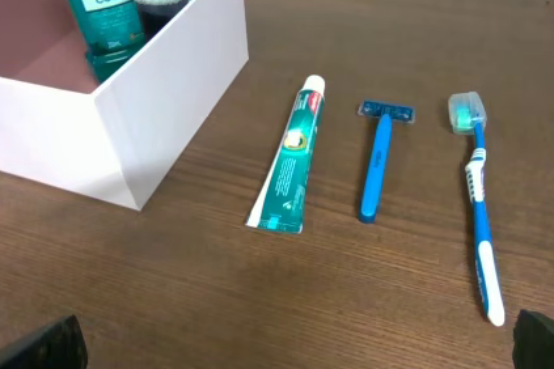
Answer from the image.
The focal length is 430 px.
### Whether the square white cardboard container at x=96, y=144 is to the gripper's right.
no

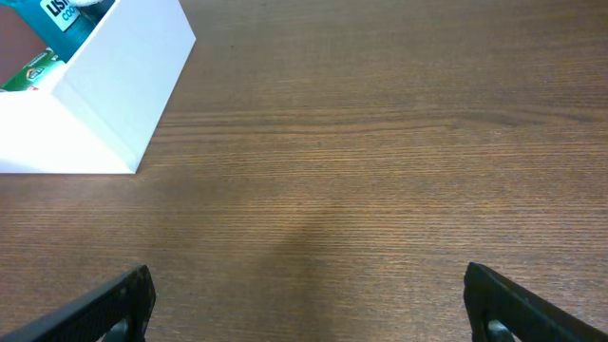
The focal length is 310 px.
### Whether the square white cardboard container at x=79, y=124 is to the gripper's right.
no

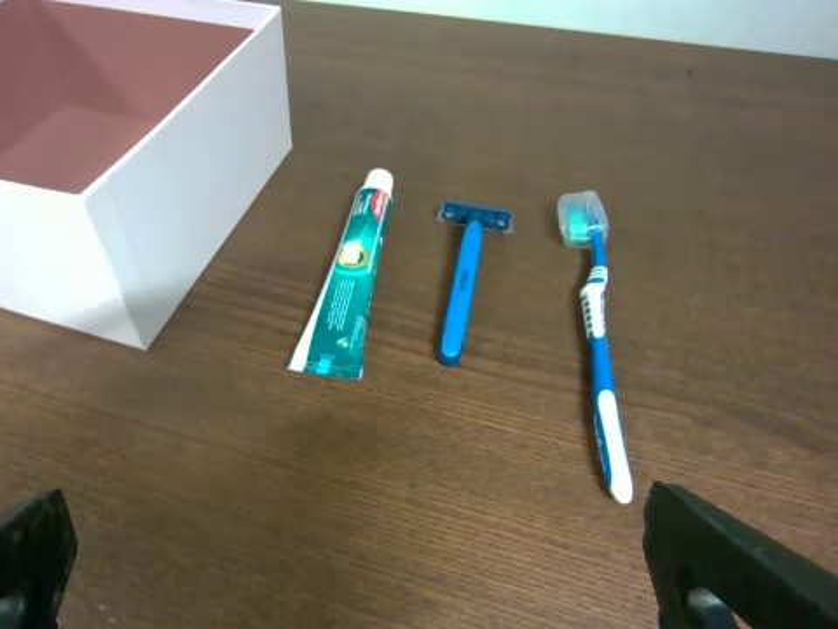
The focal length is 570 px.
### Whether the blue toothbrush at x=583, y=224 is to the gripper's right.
yes

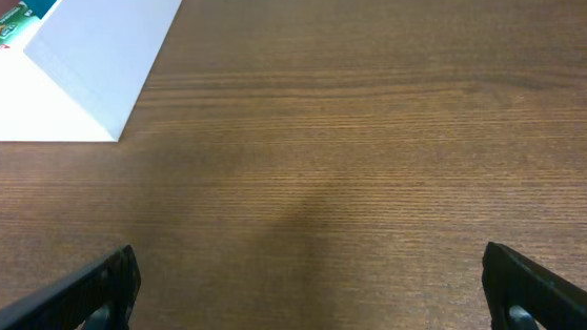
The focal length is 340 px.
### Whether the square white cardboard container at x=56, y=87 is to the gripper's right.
no

